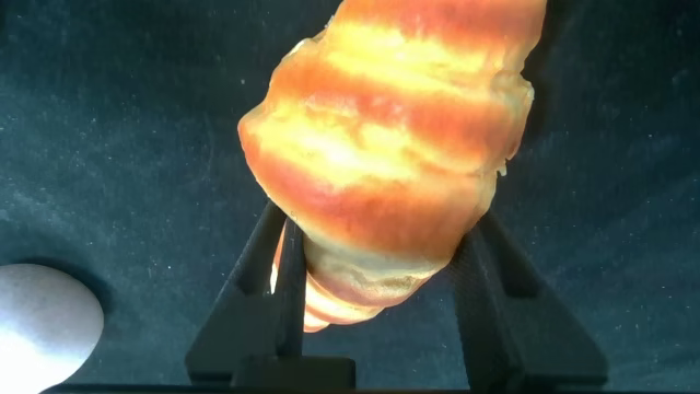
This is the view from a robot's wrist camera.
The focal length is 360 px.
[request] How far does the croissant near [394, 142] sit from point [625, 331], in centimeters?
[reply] roughly 15 centimeters
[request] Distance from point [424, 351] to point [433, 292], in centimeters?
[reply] Roughly 5 centimeters.
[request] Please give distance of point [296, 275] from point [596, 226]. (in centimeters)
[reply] 11 centimeters or so.
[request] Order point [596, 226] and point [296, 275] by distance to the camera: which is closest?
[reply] Point [296, 275] is nearer.
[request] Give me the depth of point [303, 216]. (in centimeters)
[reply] Point [303, 216] sits about 9 centimeters away.
